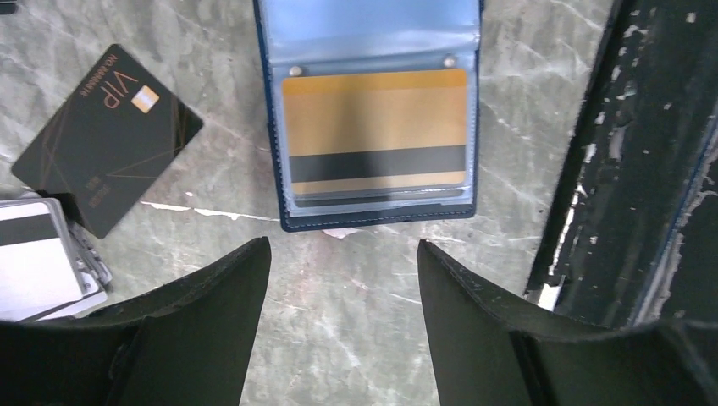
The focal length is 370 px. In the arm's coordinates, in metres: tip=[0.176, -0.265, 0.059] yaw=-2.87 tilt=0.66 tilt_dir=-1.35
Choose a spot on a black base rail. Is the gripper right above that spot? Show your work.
Black base rail: at (644, 169)
Spot straight below the gripper: (343, 222)
Gap right in the picture ≈ 0.163 m
Gap up in the picture ≈ 0.027 m
Picture right, in the arm's axes = (cos(yaw), sin(yaw)) = (cos(-2.87), sin(-2.87)) = (-0.963, -0.268)
Picture up, in the arm's axes = (-sin(yaw), cos(yaw)) = (0.268, -0.963)
Move = gap right × picture right + gap up × picture up = 0.163 × (-0.963, -0.268) + 0.027 × (0.268, -0.963) = (-0.150, -0.070) m
Goal = tip + move = (0.176, -0.265) + (-0.150, -0.070) = (0.026, -0.335) m
Distance to move = √((-0.150)² + (-0.070)²) = 0.166 m
Lined up (within 0.02 m)? 0.166 ≥ 0.02, so no
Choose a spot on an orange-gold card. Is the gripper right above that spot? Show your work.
Orange-gold card: at (375, 123)
Spot straight below the gripper: (343, 222)
Gap right in the picture ≈ 0.015 m
Gap up in the picture ≈ 0.050 m
Picture right, in the arm's axes = (cos(yaw), sin(yaw)) = (cos(-2.87), sin(-2.87)) = (-0.963, -0.268)
Picture up, in the arm's axes = (-sin(yaw), cos(yaw)) = (0.268, -0.963)
Move = gap right × picture right + gap up × picture up = 0.015 × (-0.963, -0.268) + 0.050 × (0.268, -0.963) = (-0.001, -0.052) m
Goal = tip + move = (0.176, -0.265) + (-0.001, -0.052) = (0.175, -0.317) m
Distance to move = √((-0.001)² + (-0.052)²) = 0.052 m
Lined up (within 0.02 m)? 0.052 ≥ 0.02, so no
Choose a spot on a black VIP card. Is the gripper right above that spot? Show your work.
Black VIP card: at (105, 139)
Spot straight below the gripper: (343, 222)
Gap right in the picture ≈ -0.118 m
Gap up in the picture ≈ 0.040 m
Picture right, in the arm's axes = (cos(yaw), sin(yaw)) = (cos(-2.87), sin(-2.87)) = (-0.963, -0.268)
Picture up, in the arm's axes = (-sin(yaw), cos(yaw)) = (0.268, -0.963)
Move = gap right × picture right + gap up × picture up = -0.118 × (-0.963, -0.268) + 0.040 × (0.268, -0.963) = (0.124, -0.007) m
Goal = tip + move = (0.176, -0.265) + (0.124, -0.007) = (0.300, -0.272) m
Distance to move = √(0.124² + (-0.007)²) = 0.124 m
Lined up (within 0.02 m)? 0.124 ≥ 0.02, so no
